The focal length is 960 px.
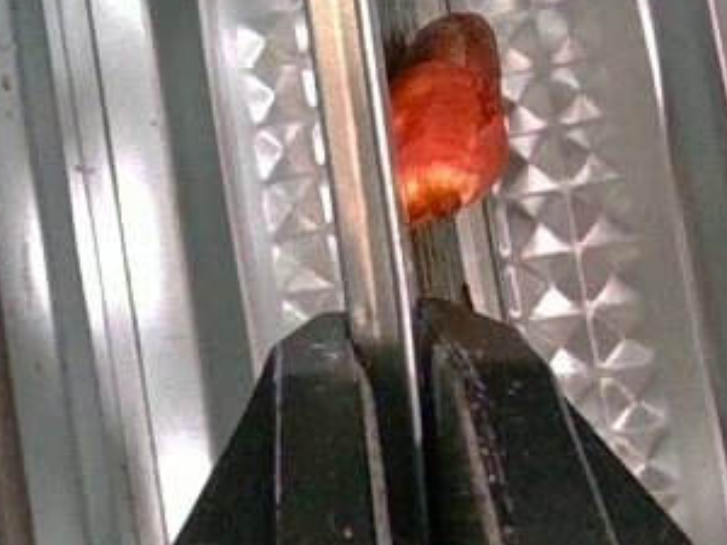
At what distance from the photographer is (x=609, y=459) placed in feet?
0.239

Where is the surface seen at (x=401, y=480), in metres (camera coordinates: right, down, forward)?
(0.003, 0.016, 0.077)

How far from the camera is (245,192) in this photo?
0.316m

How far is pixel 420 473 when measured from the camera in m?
0.077

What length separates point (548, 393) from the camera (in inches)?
3.03

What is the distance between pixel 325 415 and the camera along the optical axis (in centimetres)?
7.3

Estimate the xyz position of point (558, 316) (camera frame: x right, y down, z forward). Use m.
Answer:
(0.057, 0.013, 0.290)

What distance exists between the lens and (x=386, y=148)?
82mm

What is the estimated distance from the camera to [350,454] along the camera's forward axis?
0.069m

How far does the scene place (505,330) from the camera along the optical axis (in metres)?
0.085

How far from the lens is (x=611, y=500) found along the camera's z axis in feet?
0.228

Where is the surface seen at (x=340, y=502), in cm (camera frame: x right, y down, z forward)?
(-0.2, 1.6, 6.6)

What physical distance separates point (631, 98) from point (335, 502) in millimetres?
247

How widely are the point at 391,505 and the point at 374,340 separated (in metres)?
0.013
